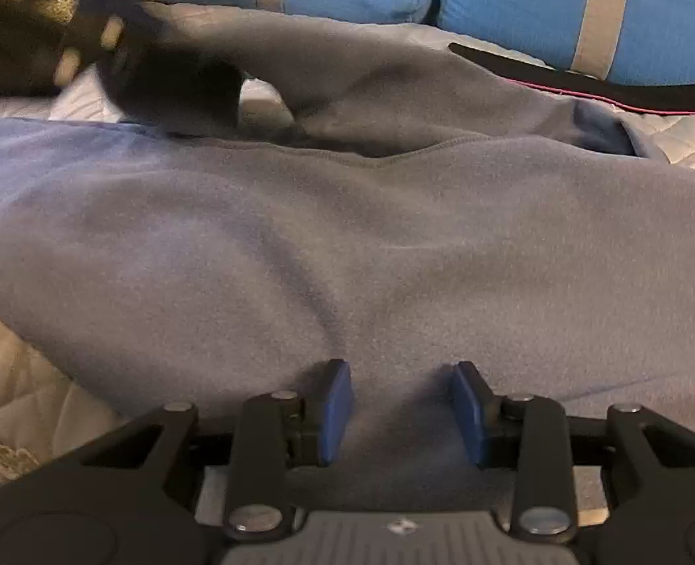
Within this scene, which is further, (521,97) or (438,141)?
(521,97)

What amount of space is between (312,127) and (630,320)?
141 mm

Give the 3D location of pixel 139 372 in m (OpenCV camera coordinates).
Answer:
(-0.061, 0.027, 0.134)

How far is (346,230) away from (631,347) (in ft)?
0.361

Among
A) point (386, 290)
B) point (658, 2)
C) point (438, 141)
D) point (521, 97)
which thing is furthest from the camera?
point (658, 2)

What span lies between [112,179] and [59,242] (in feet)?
0.118

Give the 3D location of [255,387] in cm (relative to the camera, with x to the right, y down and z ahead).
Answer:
(-2.6, 3.0, 13.6)

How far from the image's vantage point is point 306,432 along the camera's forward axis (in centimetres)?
9.5

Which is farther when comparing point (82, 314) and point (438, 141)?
point (438, 141)

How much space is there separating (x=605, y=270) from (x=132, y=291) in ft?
0.548

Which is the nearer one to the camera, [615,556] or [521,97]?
[615,556]

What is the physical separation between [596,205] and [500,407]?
0.125 meters

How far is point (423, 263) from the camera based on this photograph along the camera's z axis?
0.547ft

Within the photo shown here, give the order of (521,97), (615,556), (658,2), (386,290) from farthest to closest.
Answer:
(658,2)
(521,97)
(386,290)
(615,556)

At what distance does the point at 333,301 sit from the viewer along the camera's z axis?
0.508 ft

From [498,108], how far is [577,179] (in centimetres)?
8.3

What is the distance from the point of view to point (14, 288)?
0.473 ft

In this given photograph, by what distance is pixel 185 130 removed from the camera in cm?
17.6

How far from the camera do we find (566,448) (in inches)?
2.85

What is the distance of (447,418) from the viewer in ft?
0.428

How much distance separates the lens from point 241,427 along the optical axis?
0.285 ft

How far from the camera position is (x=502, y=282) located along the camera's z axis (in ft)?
0.538

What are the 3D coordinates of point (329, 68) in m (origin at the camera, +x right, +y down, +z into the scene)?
(-0.009, -0.086, 0.187)
